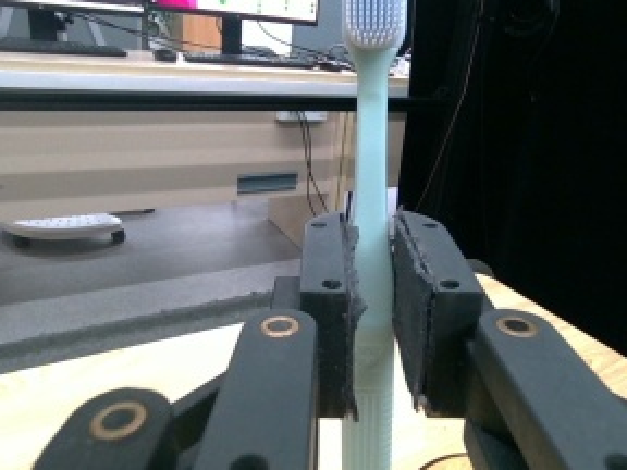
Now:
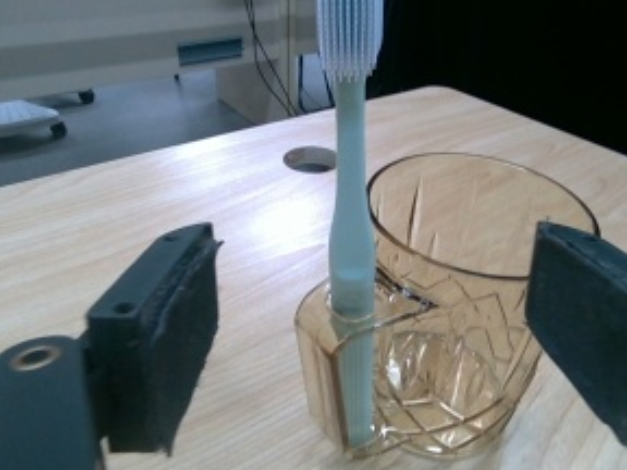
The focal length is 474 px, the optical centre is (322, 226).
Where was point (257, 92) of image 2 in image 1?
[306, 219]
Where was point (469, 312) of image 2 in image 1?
out of view
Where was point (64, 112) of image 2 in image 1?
[125, 219]
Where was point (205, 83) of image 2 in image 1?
[258, 203]
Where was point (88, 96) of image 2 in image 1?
[150, 210]
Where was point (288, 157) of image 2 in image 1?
hidden
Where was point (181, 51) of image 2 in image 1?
[240, 181]
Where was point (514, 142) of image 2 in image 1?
hidden
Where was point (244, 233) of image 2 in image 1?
hidden
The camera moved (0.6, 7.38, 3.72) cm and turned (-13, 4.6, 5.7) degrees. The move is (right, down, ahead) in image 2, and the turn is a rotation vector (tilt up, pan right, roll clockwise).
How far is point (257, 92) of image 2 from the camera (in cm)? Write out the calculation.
Match in image 1: (306, 219)
Lens distortion: small
With the camera's turn undone = (306, 219) rotated by (13, -4.6, -5.7) degrees = (260, 113)
Parallax in y = 113 - 92 = 21 px
Pixels from centre = 113 - 226 = -113 px
Depth = (focal length * move down - pixels from centre * move ahead) / parallax = (474 * 7.38 - (-113) * 3.72) / 21 = (3498.12 - (-420.36)) / 21 = 3918.48 / 21 = 186.6 cm
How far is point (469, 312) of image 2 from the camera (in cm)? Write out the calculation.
Match in image 1: out of view, so can't triangulate
Estimated depth ~ 14.0 cm
